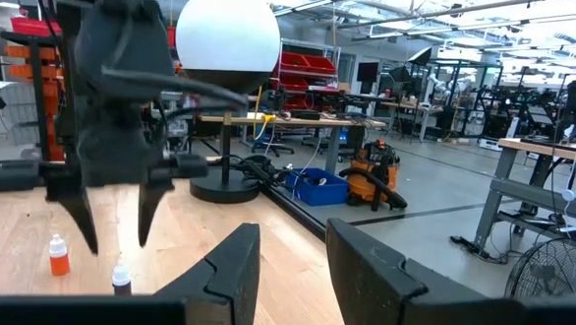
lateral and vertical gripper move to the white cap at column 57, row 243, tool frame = 25.9 centimeters to the left, then 15.4 centimeters down
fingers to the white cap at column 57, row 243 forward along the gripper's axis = 23.0 centimeters
